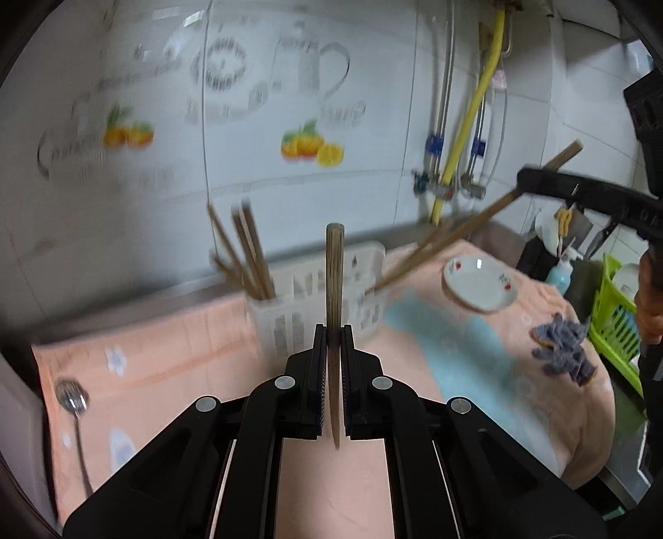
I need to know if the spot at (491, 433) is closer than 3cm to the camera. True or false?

false

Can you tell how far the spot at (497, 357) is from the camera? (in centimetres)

around 36.0cm

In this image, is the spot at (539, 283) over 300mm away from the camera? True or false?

true

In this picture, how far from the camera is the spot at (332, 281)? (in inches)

around 4.3in

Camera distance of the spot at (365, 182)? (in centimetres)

around 40.2cm

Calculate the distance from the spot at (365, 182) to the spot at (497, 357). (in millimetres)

around 380mm

